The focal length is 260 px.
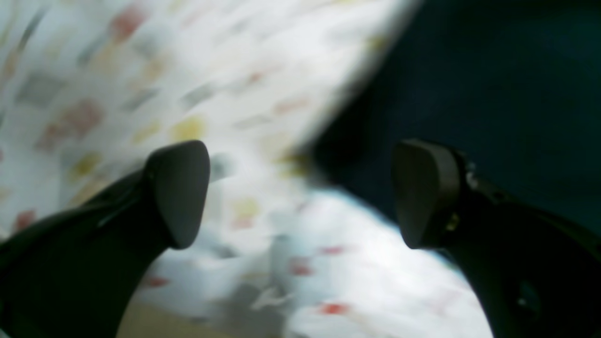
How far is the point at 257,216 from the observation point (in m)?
0.14

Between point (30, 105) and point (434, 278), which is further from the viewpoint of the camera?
point (434, 278)

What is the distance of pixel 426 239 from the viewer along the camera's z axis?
0.08 meters

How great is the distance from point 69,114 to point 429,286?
0.702 feet

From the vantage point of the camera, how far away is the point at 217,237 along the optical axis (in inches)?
5.35

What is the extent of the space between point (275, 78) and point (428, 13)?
0.10 m

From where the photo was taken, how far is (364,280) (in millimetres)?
148

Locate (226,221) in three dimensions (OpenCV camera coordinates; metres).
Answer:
(-0.042, 0.027, 0.136)

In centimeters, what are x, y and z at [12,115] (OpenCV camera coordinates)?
(-13.8, -2.7, 11.7)

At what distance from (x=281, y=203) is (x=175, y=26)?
0.10 m

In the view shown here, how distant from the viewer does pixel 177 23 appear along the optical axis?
0.416 ft

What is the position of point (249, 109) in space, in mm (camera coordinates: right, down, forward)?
(-30, -33, 134)

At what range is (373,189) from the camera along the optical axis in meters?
0.15

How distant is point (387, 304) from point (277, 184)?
0.10 meters

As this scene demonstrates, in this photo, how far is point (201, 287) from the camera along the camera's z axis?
136mm

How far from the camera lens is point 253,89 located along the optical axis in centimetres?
13.4

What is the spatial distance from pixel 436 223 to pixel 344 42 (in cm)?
10.9

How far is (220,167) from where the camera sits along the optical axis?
0.13 meters
